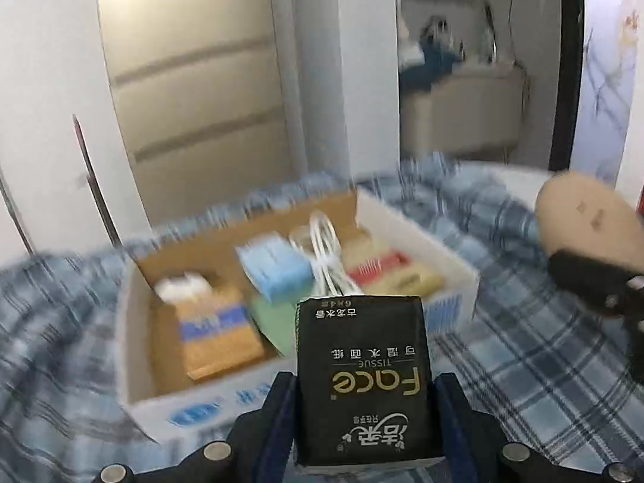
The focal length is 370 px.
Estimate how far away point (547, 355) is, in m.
0.236
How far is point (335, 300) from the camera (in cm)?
13.7
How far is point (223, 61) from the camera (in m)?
0.877
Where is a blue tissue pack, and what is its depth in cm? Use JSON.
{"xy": [278, 270], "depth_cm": 28.3}
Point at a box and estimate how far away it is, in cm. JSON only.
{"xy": [162, 399], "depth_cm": 16.9}
